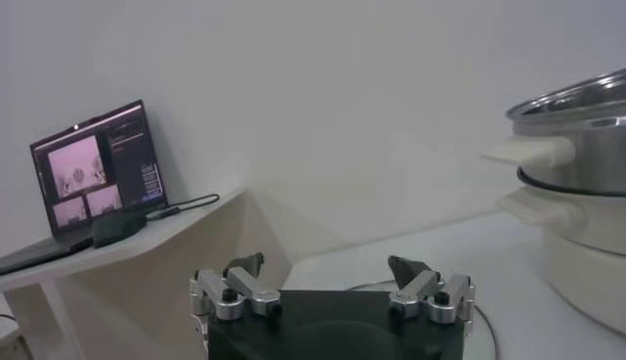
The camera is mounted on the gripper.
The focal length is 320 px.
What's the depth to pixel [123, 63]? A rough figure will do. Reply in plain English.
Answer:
Pixel [123, 63] sits about 74 centimetres away.
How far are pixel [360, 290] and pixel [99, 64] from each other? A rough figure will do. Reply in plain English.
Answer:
They're about 77 centimetres apart.
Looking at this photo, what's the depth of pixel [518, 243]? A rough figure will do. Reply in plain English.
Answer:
Somewhere near 51 centimetres.
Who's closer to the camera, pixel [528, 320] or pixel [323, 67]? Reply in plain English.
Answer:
Pixel [528, 320] is the nearer one.
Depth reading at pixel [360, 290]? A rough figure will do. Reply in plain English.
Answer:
The camera is 53 centimetres from pixel [360, 290].
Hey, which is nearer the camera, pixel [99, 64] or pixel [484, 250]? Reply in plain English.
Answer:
Pretty sure it's pixel [484, 250].
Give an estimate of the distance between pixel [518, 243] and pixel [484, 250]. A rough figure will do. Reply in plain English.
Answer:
Around 5 centimetres.
